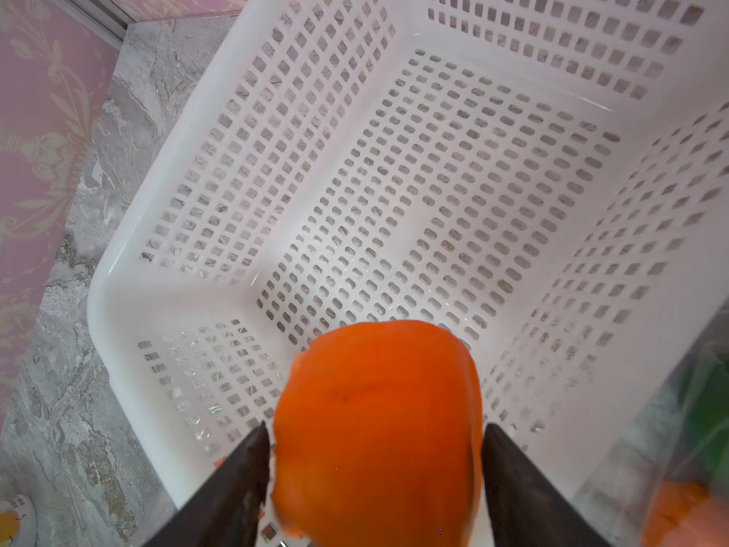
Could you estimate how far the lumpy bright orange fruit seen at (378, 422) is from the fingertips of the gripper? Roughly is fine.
It's 1 inch.
